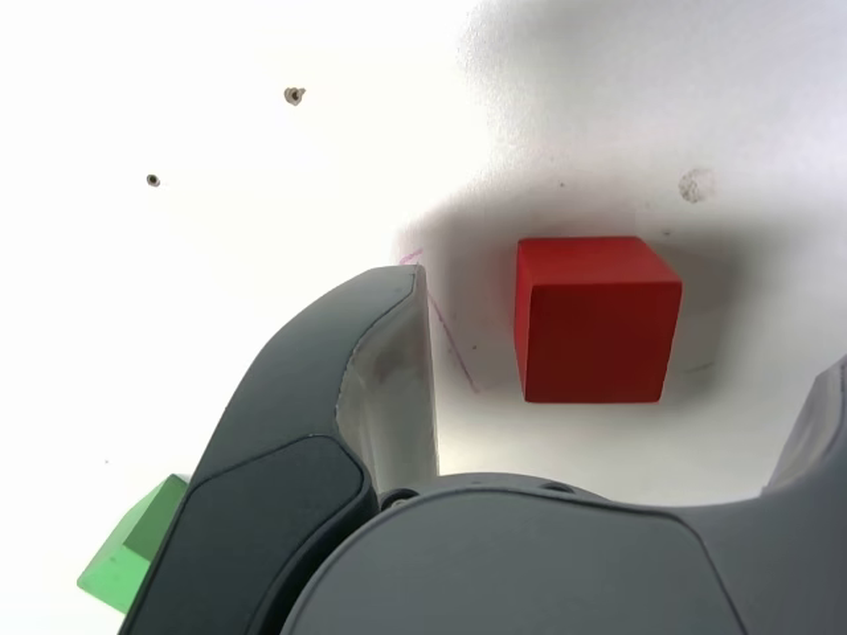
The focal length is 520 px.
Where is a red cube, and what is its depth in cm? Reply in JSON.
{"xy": [597, 318], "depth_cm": 14.2}
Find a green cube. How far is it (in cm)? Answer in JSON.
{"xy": [125, 562], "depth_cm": 20.5}
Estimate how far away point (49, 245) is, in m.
0.187
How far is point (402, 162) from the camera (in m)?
0.165
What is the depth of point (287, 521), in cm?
6.4
